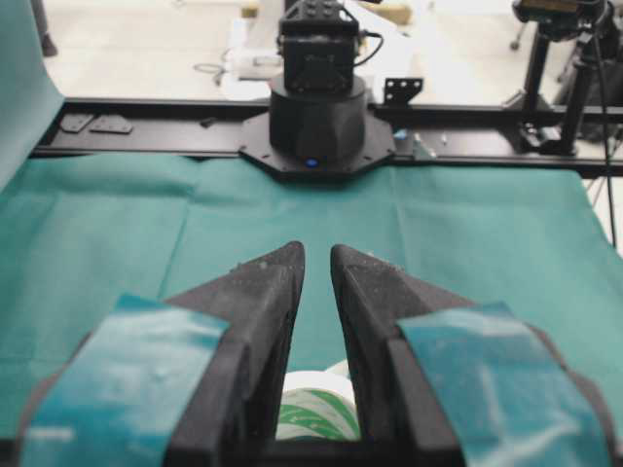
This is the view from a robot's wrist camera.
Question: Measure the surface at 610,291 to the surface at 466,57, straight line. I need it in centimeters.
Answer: About 276.7 centimeters, straight-line.

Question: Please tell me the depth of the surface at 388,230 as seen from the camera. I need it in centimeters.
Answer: 64.1 centimeters or so.

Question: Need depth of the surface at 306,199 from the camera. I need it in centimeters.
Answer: It's roughly 68.7 centimeters from the lens.

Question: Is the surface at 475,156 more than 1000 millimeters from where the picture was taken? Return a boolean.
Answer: false

